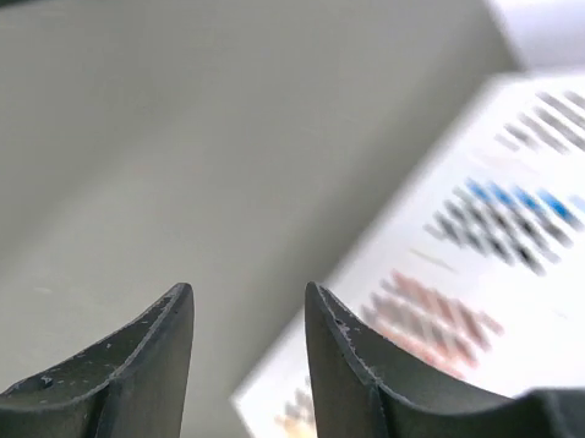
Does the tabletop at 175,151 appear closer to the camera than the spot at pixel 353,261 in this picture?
Yes

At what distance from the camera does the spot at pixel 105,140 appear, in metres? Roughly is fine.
About 0.28 metres

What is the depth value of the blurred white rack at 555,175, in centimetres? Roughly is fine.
About 29 centimetres

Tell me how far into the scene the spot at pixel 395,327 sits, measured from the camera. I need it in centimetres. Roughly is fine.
About 30 centimetres

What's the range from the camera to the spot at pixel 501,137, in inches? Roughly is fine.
About 14 inches

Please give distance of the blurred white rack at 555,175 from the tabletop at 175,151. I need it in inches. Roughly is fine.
About 9 inches

